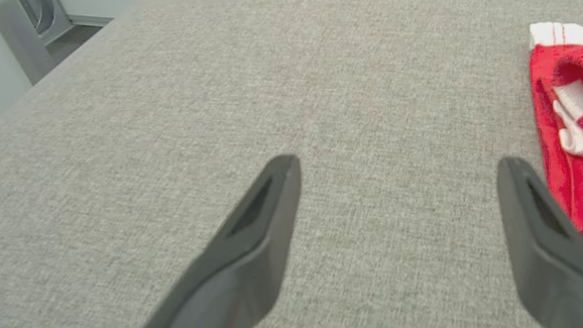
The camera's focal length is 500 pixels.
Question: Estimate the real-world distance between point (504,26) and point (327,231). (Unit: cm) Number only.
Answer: 16.8

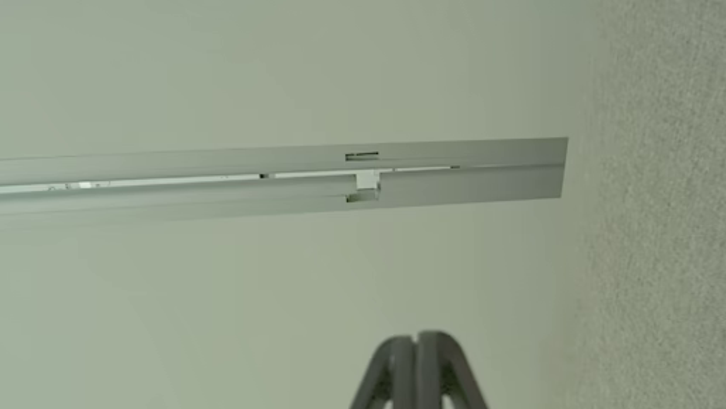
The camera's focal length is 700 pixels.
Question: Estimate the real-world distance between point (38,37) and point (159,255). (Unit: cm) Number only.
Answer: 23.7

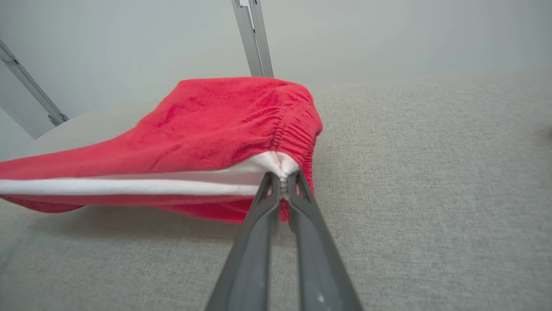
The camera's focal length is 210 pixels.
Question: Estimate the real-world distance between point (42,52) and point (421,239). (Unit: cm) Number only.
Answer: 125.1

